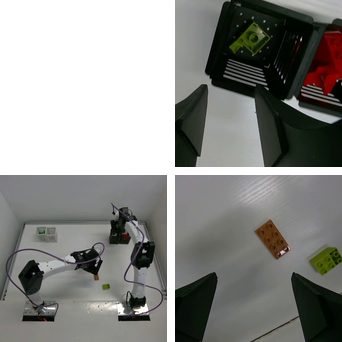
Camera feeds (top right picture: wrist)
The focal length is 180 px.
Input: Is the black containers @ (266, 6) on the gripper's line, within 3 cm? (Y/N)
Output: N
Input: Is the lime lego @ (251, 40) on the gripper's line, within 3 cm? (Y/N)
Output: N
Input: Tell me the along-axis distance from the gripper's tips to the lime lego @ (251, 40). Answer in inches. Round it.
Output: 4 in
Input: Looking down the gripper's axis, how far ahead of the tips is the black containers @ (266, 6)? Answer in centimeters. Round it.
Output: 5 cm
